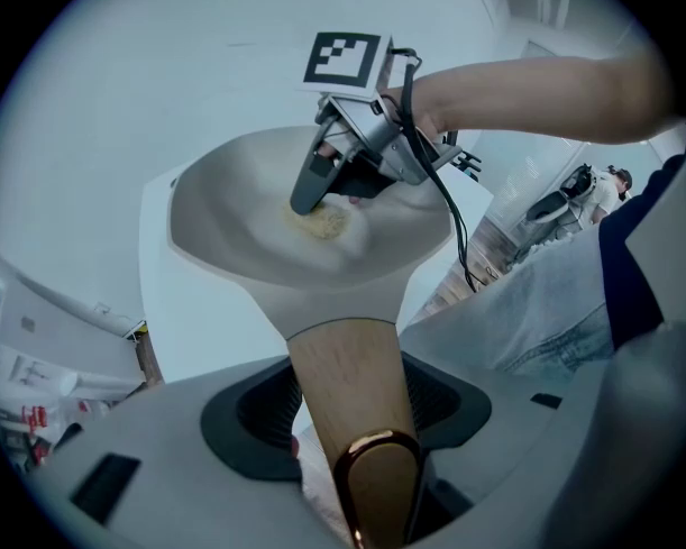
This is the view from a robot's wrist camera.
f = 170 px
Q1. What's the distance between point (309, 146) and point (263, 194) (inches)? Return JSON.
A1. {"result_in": 5}

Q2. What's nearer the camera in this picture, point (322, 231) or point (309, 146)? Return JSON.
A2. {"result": "point (322, 231)"}

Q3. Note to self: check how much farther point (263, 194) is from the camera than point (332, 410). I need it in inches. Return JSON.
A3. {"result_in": 7}

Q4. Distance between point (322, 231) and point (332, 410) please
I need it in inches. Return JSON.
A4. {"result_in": 8}

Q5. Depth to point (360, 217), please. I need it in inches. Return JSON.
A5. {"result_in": 9}

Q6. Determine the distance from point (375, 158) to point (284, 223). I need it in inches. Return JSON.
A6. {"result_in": 6}

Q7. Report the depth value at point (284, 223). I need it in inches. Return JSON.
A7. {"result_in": 9}

